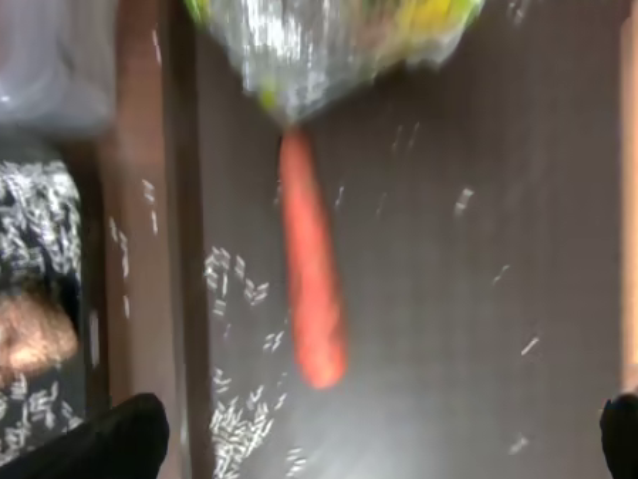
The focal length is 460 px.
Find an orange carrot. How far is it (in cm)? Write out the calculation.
Pixel: (310, 270)
Endpoints: (299, 129), (323, 388)
Apparent size = √((323 − 299)² + (388 − 129)²) = 260 px
True size ≈ 14.1 cm
Depth = focal length × true size / apparent size = 460 × 14.1 / 260 = 24.9 cm
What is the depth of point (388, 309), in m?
0.271
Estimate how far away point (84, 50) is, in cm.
19.9
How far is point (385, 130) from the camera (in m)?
0.266
